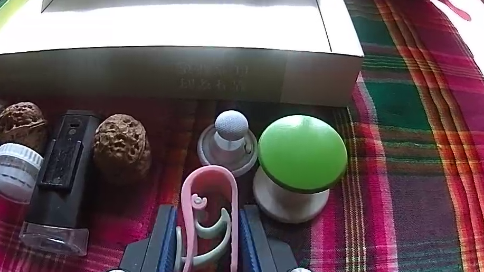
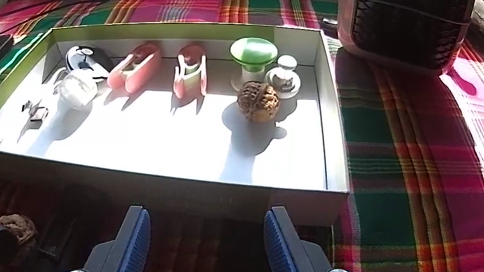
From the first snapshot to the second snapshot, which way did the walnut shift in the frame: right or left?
Right.
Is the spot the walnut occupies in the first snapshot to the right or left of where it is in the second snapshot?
Left.
